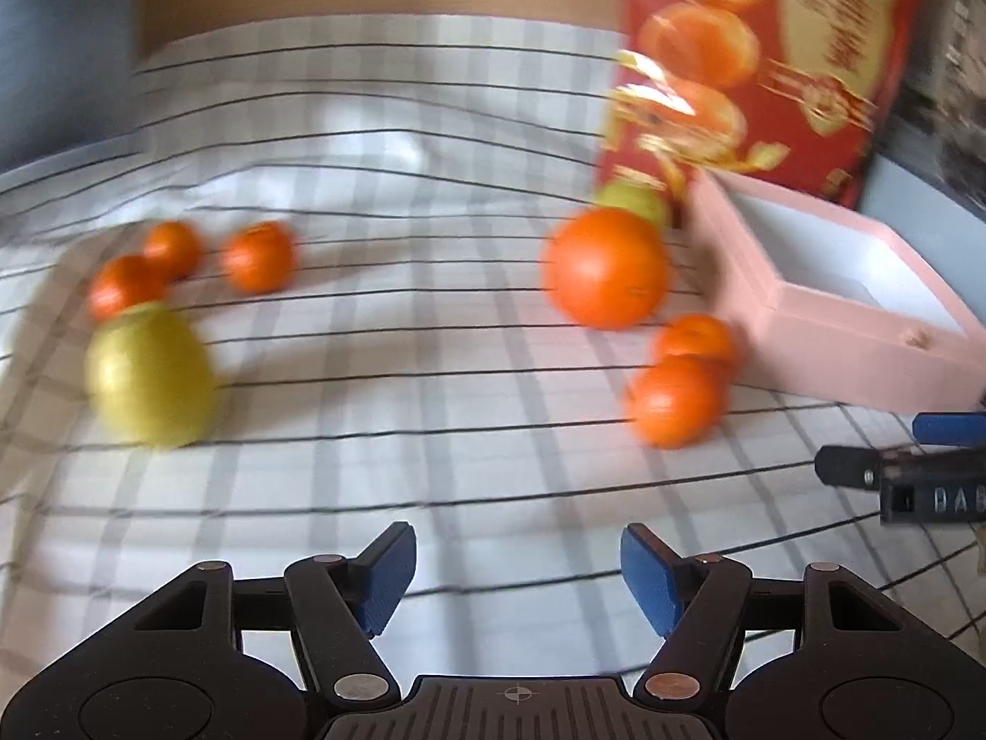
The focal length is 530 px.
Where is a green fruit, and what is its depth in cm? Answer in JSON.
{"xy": [641, 199], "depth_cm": 33.4}
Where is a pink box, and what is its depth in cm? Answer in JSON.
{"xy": [841, 314], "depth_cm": 23.7}
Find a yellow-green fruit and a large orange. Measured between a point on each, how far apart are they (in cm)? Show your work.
Yellow-green fruit: pixel (152, 384), depth ≈ 17.3 cm
Large orange: pixel (606, 272), depth ≈ 25.3 cm
Difference across the image ≈ 19.7 cm
Depth difference = 25.3 - 17.3 = 8.0 cm
Distance = √(difference across the image² + depth difference²) = √(19.7² + 8.0²) = 21.3 cm
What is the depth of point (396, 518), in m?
0.19
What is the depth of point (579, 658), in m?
0.16
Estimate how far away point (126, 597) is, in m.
0.15
